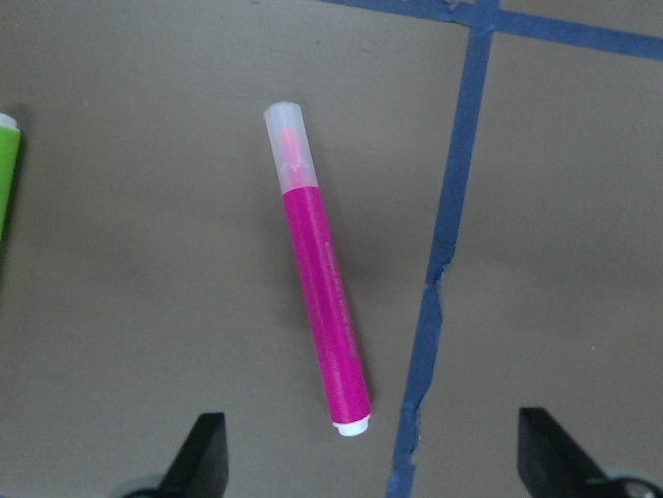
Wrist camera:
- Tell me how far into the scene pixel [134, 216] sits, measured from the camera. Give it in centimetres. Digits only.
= 20.5
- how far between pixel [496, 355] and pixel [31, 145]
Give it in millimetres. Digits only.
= 217
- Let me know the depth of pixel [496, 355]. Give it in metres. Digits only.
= 0.198
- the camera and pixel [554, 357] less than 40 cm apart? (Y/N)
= Y
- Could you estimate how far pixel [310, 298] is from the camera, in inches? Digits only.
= 7.6
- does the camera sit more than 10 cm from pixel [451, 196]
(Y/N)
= Y
